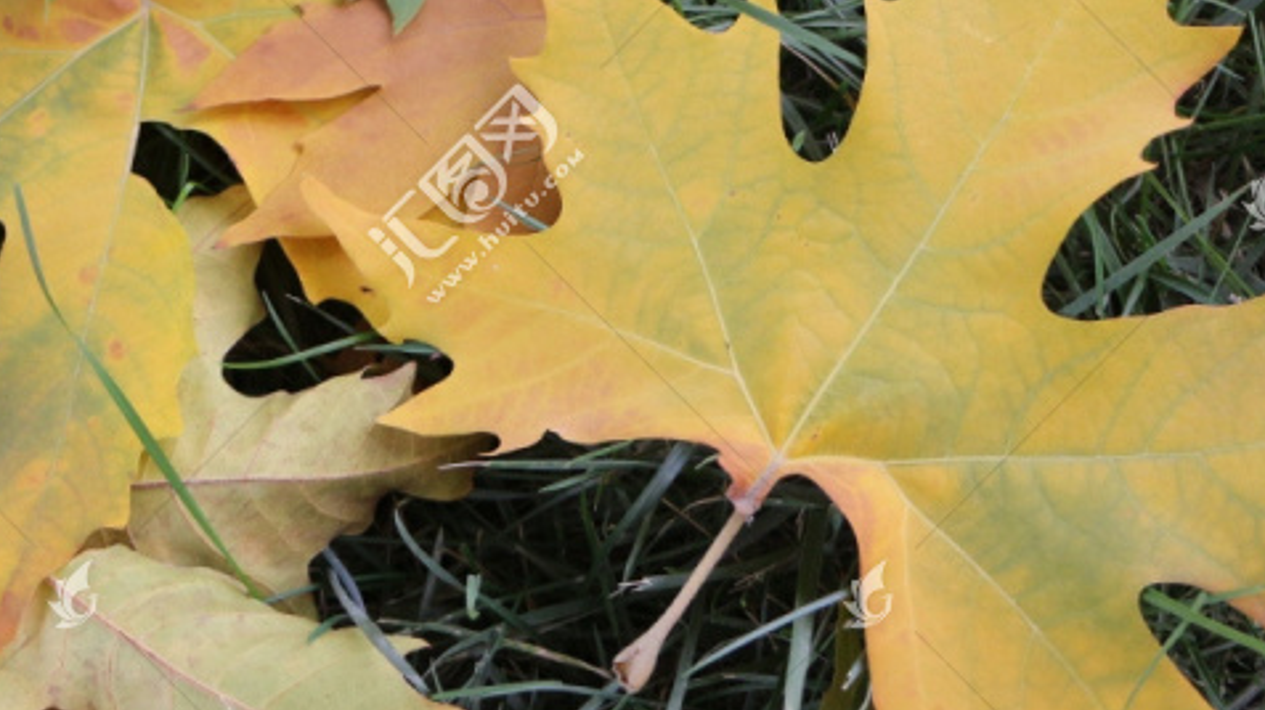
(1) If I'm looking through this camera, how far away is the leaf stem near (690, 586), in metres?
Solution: Close to 0.379 metres.
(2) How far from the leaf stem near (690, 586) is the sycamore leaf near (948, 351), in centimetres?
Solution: Just about 5.9 centimetres.
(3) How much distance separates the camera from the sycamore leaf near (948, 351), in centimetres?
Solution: I'd say 36.2 centimetres.
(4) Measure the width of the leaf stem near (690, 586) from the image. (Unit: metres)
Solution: I'd estimate 0.003 metres.
